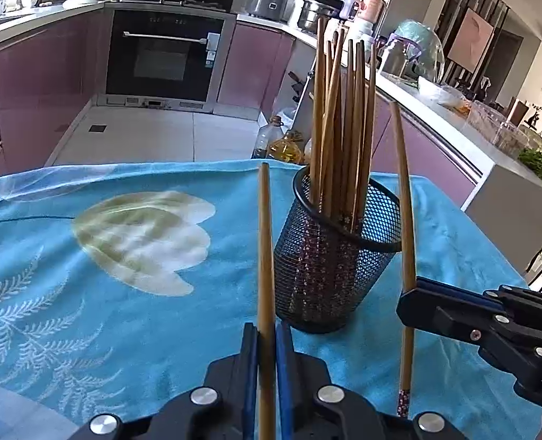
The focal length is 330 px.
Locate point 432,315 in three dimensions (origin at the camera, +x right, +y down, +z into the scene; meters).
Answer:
(0.075, 0.043, 0.133)

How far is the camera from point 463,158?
685 millimetres

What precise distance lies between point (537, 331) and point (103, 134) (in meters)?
2.12

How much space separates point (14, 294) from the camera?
7.16 inches

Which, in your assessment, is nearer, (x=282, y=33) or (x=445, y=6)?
(x=282, y=33)

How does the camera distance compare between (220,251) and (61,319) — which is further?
(220,251)

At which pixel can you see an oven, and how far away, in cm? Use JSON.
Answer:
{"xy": [166, 55], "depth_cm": 198.5}

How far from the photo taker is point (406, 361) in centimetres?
14.6

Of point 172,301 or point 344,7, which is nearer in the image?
point 172,301

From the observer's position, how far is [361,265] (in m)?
0.20

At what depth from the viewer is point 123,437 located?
2.38 inches

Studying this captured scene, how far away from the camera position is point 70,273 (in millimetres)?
213

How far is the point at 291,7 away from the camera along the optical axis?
6.889ft

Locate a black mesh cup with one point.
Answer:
(335, 256)

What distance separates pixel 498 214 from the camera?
699 millimetres

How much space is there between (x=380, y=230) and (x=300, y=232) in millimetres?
74

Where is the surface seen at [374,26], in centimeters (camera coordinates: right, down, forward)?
(57.1, -108.2, 150.9)

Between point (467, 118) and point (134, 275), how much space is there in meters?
1.17

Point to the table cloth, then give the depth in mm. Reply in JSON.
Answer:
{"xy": [23, 277], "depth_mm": 194}

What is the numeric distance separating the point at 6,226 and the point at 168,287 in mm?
166
